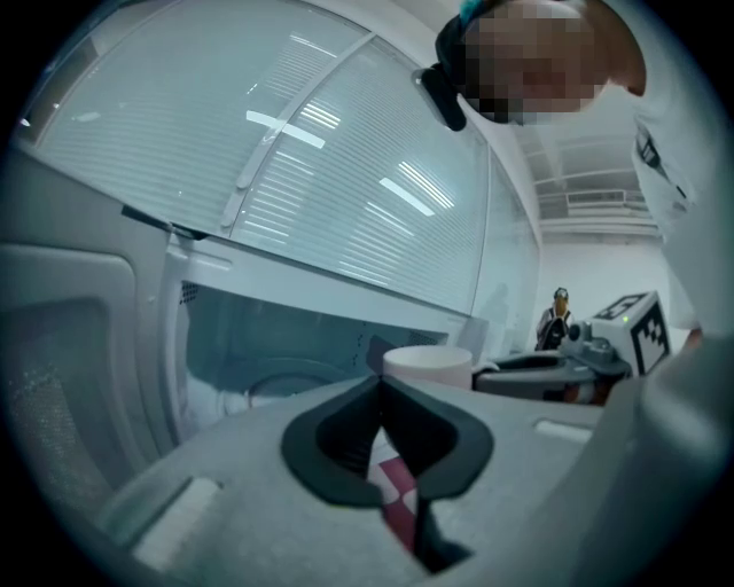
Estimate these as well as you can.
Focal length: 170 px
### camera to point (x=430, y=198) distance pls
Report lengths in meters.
Approx. 0.704 meters

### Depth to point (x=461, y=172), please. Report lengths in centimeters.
Approx. 85.9 centimeters

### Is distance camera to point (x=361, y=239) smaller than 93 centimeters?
Yes

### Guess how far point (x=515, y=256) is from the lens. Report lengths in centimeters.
Approx. 144.3 centimeters

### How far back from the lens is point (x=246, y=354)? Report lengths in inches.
Approx. 14.5 inches

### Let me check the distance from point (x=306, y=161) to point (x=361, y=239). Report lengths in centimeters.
Approx. 28.1 centimeters

